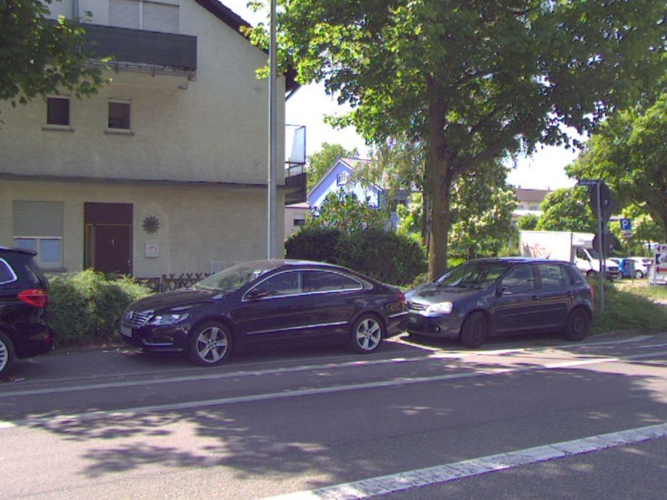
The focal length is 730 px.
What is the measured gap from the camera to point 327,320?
36.5ft

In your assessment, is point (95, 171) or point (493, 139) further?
point (95, 171)

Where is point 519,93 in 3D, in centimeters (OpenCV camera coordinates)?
(404, -329, 1614)

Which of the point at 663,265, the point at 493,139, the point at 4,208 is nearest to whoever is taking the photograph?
the point at 493,139

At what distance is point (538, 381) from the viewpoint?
8416 mm

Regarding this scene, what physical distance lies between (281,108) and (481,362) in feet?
43.8

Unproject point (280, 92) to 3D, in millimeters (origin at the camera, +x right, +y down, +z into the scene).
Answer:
(-1601, -4544, 21674)

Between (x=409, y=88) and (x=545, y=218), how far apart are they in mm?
41680

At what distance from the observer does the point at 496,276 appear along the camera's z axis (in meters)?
13.1

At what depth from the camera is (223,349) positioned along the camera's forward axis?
10.9 metres

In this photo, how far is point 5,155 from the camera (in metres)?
18.1

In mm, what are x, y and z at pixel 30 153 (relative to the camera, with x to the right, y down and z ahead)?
(-7878, -2426, 18332)

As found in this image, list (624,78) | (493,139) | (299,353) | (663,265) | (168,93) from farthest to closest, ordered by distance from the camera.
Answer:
(663,265)
(168,93)
(493,139)
(624,78)
(299,353)

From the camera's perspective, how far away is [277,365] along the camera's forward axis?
975 centimetres

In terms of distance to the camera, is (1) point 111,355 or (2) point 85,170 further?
(2) point 85,170

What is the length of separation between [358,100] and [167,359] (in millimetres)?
8222

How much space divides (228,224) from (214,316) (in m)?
10.8

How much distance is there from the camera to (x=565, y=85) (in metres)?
16.2

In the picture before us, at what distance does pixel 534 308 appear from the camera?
13483 mm

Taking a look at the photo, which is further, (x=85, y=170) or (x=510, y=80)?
(x=85, y=170)

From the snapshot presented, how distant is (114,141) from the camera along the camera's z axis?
63.3 feet

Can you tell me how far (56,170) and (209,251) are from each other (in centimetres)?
487

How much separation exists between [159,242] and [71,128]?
3753 mm
